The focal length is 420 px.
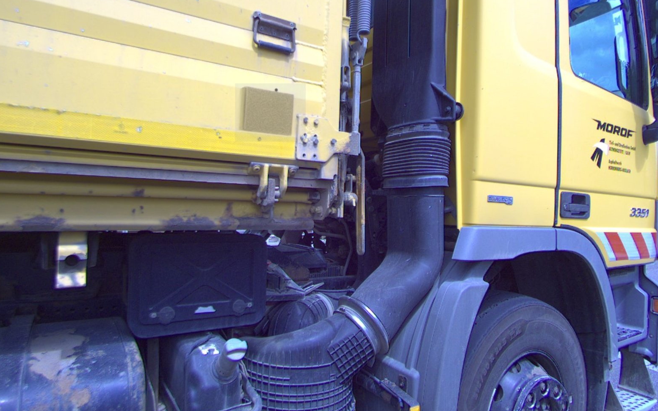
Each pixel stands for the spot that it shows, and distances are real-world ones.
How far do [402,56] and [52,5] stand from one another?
1.25m

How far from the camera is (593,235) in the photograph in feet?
6.90

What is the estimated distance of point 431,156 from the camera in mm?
1582

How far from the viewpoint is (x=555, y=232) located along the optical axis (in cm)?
187

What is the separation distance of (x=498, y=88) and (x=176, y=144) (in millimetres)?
1193

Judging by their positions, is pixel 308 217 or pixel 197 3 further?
pixel 308 217

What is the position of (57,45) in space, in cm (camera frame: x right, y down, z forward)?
(-75, -42, 111)

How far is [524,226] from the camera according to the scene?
1.76 m

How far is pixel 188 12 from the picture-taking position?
3.33ft

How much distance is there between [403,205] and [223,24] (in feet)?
3.07

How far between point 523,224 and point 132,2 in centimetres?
156

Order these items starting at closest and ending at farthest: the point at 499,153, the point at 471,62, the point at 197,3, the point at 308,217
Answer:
the point at 197,3
the point at 471,62
the point at 499,153
the point at 308,217

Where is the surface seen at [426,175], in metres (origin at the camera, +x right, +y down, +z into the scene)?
(0.37, -0.11, 1.60)

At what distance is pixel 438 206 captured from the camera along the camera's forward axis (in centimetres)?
172

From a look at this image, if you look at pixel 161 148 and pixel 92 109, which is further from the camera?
pixel 161 148

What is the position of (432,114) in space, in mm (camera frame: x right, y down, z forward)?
(397, -333, 1605)

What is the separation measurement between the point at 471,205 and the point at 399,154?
34cm

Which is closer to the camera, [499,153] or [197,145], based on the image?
[197,145]

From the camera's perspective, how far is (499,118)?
1.51m

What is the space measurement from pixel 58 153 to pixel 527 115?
1592mm

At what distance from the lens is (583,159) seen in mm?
2037

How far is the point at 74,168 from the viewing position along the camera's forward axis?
1182mm

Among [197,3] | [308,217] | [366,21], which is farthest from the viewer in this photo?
[308,217]
